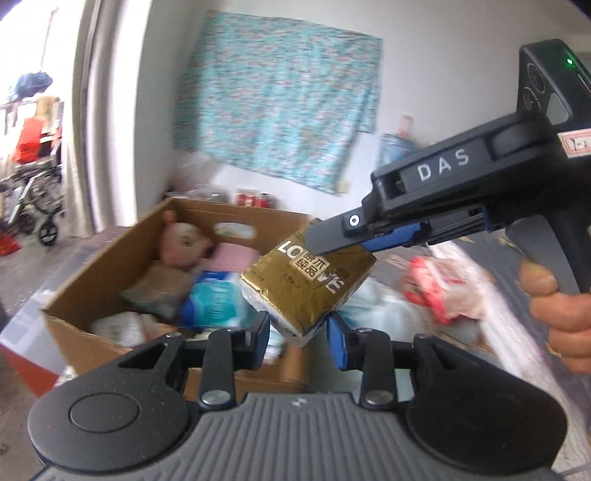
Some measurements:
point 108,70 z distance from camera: 103.1 centimetres.
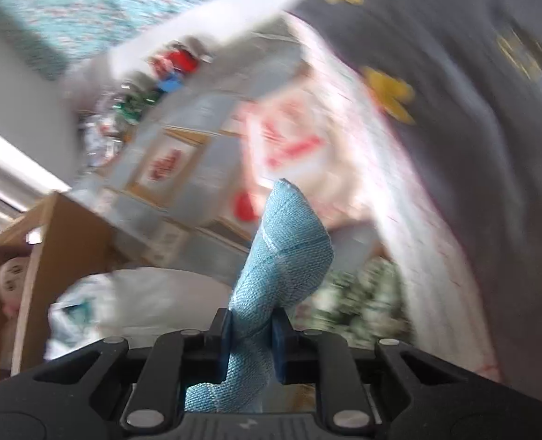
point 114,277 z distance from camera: 34.3 centimetres.
